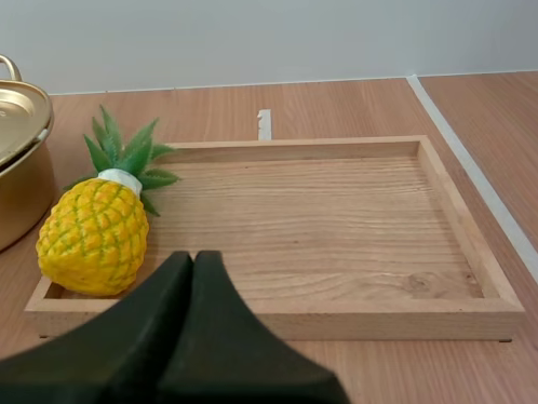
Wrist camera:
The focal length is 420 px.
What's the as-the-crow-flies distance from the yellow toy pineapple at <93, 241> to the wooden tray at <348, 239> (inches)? The distance of the yellow toy pineapple at <93, 241> from the wooden tray at <348, 239> is about 6in.
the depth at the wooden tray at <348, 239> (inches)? In this image, the depth of the wooden tray at <348, 239> is roughly 11in.
